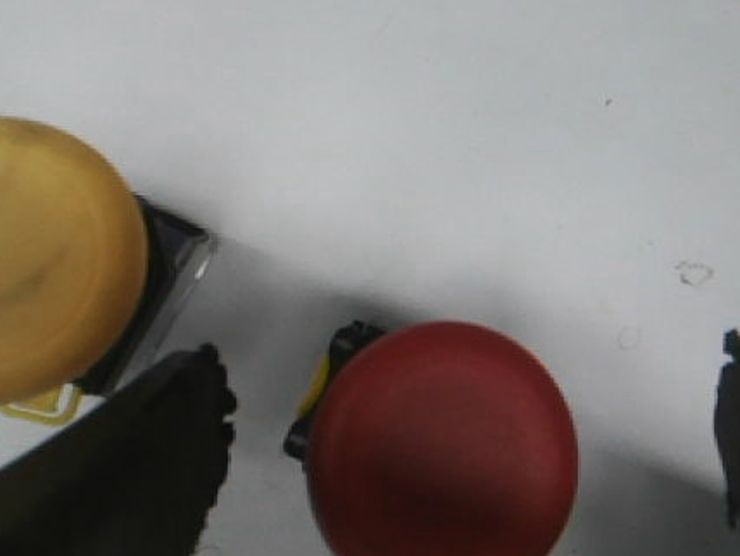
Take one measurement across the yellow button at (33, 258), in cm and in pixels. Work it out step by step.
Actual size ≈ 3.6 cm
Edges: (33, 123), (33, 394)
Size in the image = 394 - 123 = 271 px
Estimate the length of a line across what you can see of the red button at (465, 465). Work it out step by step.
Actual size ≈ 3.8 cm
Edges: (307, 465), (576, 465)
Size in the image = 576 - 307 = 269 px
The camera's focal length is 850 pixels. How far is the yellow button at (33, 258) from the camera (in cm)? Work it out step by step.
Distance from the camera = focal length · actual size / size in the image = 850 · 3.6 / 271 = 11.3 cm
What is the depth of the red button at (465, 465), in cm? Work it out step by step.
Distance from the camera = focal length · actual size / size in the image = 850 · 3.8 / 269 = 12.0 cm
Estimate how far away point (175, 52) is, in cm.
19.6
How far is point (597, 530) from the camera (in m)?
0.198
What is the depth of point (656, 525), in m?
0.200
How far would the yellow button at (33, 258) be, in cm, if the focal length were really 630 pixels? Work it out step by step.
Distance from the camera = focal length · actual size / size in the image = 630 · 3.6 / 271 = 8.4 cm
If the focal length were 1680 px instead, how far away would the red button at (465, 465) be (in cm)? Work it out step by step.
Distance from the camera = focal length · actual size / size in the image = 1680 · 3.8 / 269 = 23.7 cm
